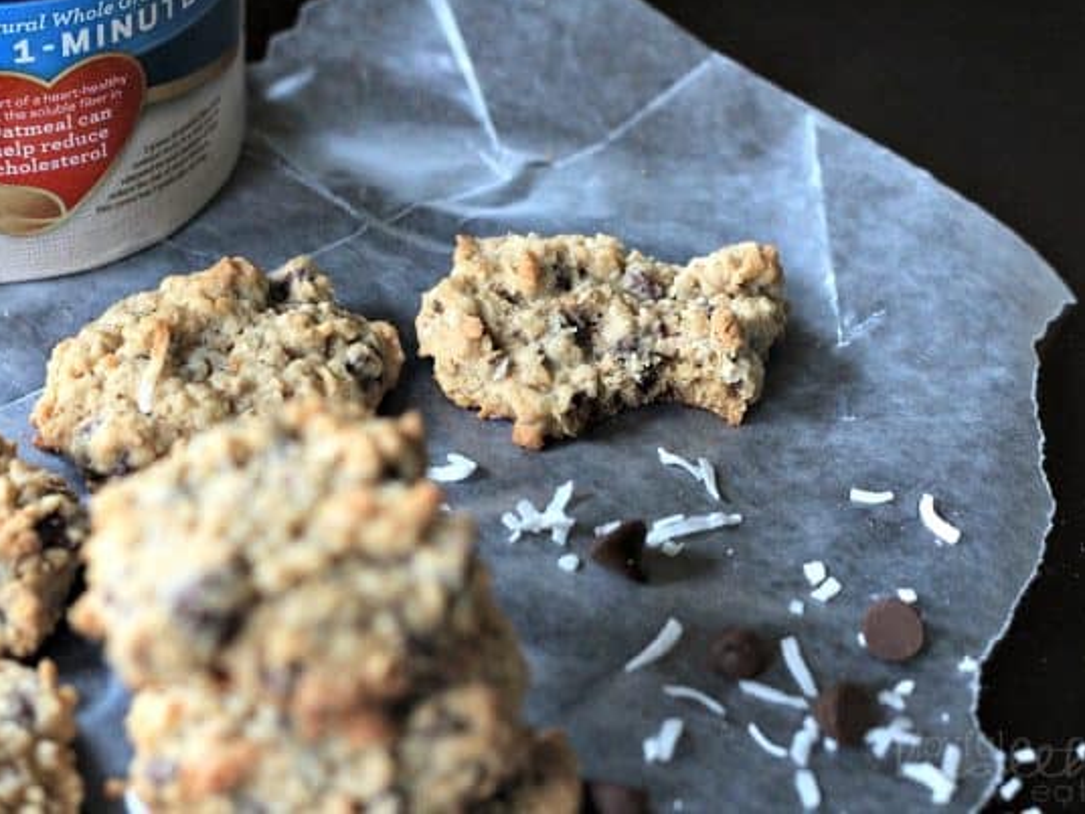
Input: In this picture, how far from the camera is the shredded coconut flake seen at (x=687, y=527)? Report lengths in cm.
Output: It's 53.3 cm away.
Input: Okay, the red heart logo versus the cookie seen at (x=290, y=565): which one's closer to the camera?
Output: The cookie, it seems.
Input: which of the spot at pixel (x=7, y=671) and the spot at pixel (x=871, y=197) does the camera see from farther away
Output: The spot at pixel (x=871, y=197) is more distant.
Input: Which is the more faraway one, the spot at pixel (x=1031, y=650) or the spot at pixel (x=373, y=436)?
Output: The spot at pixel (x=1031, y=650) is the farther one.
Input: How far apart, point to point, are the spot at pixel (x=7, y=671) and the red heart logo seen at (x=43, y=138)? Report lengths in cm.
Output: I'd say 12.4 cm.
Input: What is the direct line distance between the cookie seen at (x=290, y=565) and the shredded coconut flake seen at (x=687, y=527)? Report lengths in cm.
Output: Around 13.4 cm.
Input: So how far is the spot at pixel (x=871, y=197) from the spot at pixel (x=373, y=436)? Report lengths in cm.
Output: My estimate is 22.1 cm.
